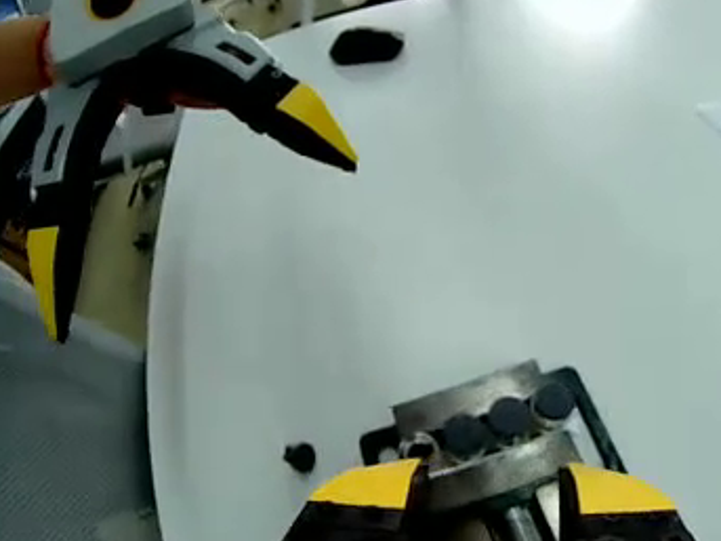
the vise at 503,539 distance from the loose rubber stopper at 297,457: 125 millimetres
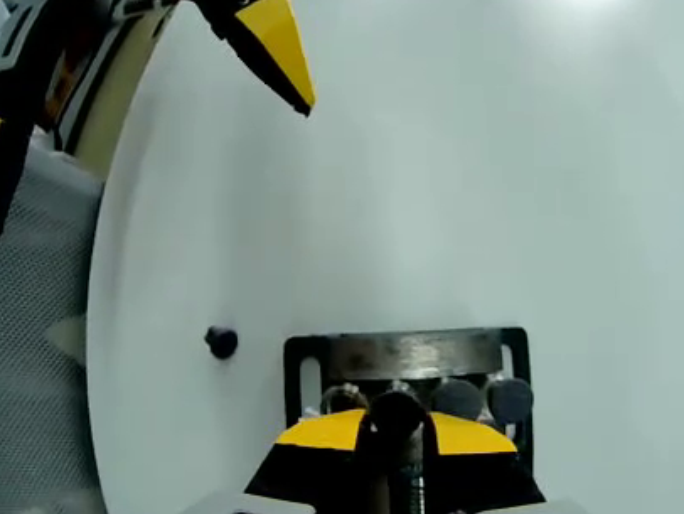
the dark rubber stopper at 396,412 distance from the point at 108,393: 204 millimetres
